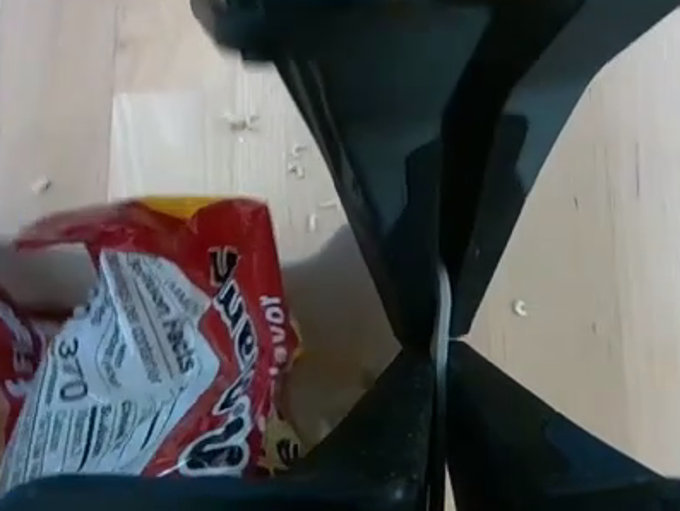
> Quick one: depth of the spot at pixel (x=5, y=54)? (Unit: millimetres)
~230 millimetres
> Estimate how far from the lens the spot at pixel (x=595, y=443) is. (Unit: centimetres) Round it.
~6 centimetres
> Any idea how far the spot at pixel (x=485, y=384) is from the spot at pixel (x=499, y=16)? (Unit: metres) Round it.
~0.06 metres
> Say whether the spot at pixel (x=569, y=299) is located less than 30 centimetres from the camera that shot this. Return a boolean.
true
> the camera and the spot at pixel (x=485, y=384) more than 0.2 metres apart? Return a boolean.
false
